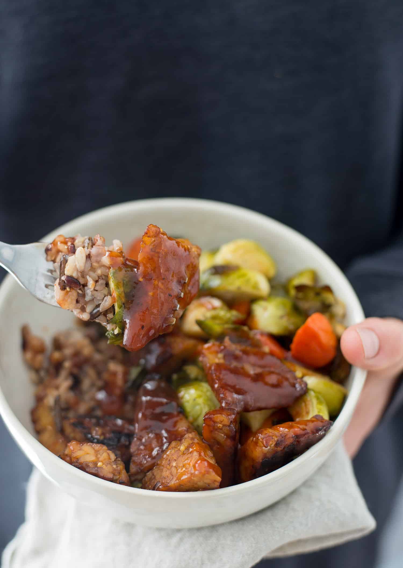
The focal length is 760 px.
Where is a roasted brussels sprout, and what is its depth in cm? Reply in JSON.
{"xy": [119, 294], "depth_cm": 27.4}
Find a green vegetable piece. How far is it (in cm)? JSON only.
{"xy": [234, 284], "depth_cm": 34.0}
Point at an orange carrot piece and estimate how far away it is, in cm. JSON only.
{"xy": [314, 342], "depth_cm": 32.0}
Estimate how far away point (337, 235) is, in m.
0.446
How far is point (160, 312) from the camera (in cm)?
28.0
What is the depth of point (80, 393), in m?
0.343
